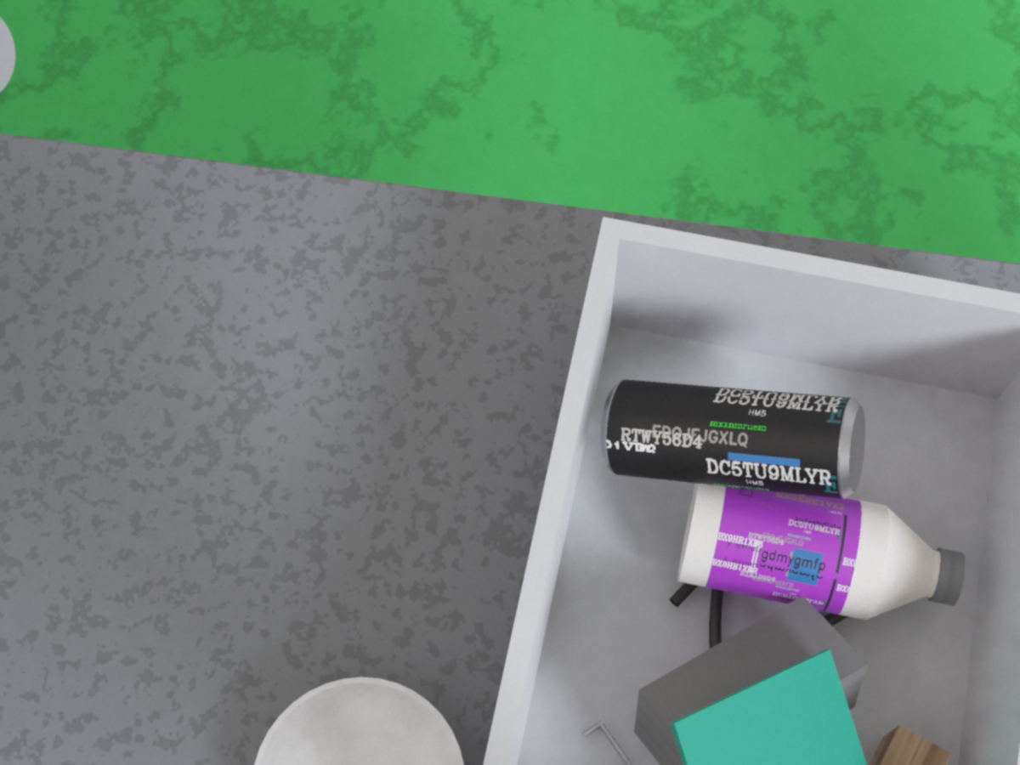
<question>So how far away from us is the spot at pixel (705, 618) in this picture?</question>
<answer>873 mm.</answer>
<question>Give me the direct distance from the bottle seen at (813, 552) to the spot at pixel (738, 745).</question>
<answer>121 mm.</answer>
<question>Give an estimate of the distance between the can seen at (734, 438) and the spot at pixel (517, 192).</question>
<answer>1115 mm.</answer>
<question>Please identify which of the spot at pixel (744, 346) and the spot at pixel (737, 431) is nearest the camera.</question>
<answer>The spot at pixel (737, 431).</answer>
